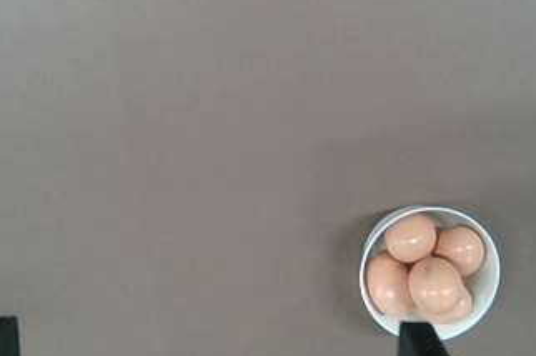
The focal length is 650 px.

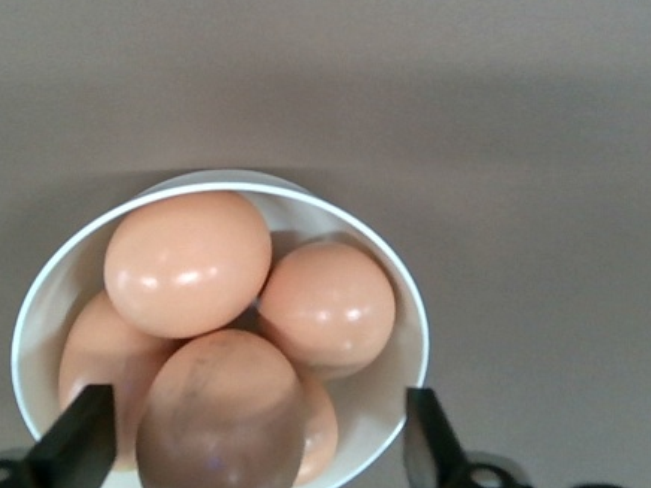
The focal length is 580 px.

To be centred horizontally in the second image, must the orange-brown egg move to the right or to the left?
right
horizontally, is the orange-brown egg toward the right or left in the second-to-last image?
right
